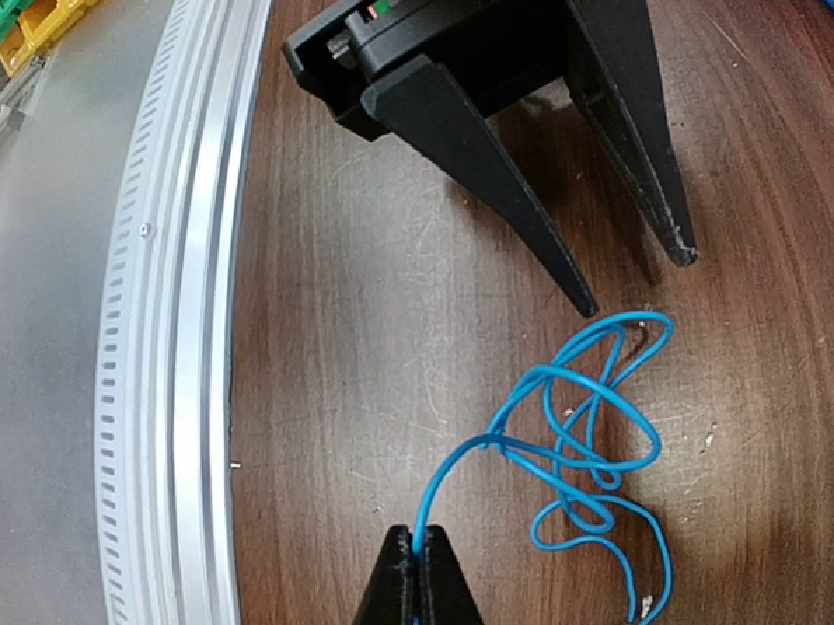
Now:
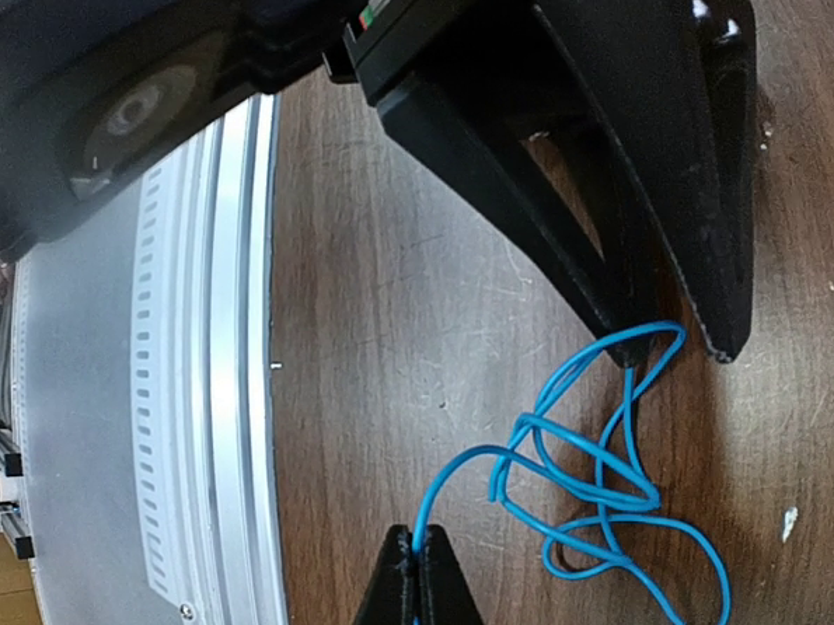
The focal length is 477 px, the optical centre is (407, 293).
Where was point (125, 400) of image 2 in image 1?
[89, 473]
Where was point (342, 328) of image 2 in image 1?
[293, 442]
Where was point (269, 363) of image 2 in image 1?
[229, 460]
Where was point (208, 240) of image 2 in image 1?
[171, 344]
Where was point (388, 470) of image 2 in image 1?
[332, 557]
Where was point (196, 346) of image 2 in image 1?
[161, 438]
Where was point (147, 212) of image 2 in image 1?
[111, 303]
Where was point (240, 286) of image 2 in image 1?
[202, 392]
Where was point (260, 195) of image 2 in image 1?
[220, 314]
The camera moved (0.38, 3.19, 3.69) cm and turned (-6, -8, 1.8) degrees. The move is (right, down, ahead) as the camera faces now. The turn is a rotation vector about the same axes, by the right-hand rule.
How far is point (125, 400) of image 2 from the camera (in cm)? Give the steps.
Same point in image 1: (89, 473)
Lens distortion: too large to triangulate
Depth by eye ≈ 25.6 cm
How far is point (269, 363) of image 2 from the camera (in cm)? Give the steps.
Same point in image 1: (229, 460)
Lens distortion: too large to triangulate
Depth by eye ≈ 18.8 cm
